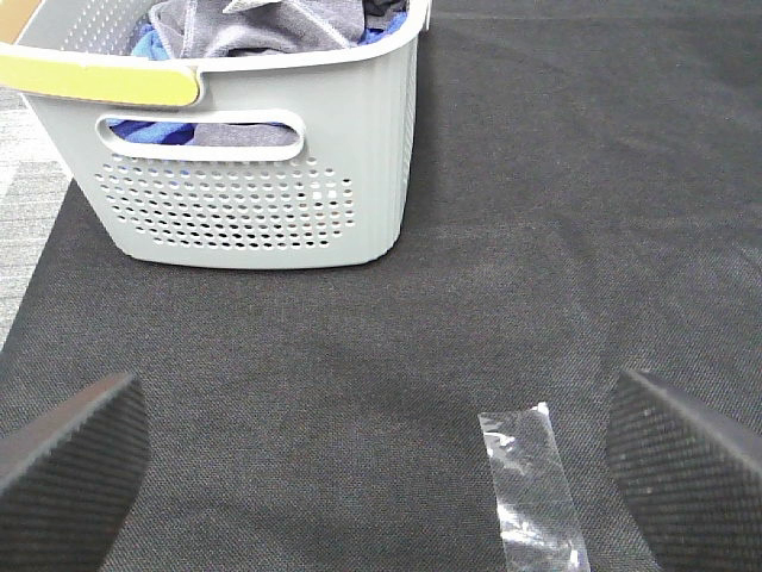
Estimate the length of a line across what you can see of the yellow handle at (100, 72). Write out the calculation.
Physical size ≈ 2.5 cm
Edges: (97, 101), (102, 55)
Size in the image = √((102 - 97)² + (101 - 55)²) = 46 px
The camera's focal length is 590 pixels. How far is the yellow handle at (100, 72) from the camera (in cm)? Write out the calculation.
Depth = focal length × physical size / size in the image = 590 × 2.5 / 46 = 32.1 cm
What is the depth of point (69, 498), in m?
0.092
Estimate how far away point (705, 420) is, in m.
0.096
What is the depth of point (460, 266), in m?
0.455
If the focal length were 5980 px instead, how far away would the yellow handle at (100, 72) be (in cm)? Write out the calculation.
Depth = focal length × physical size / size in the image = 5980 × 2.5 / 46 = 325.0 cm
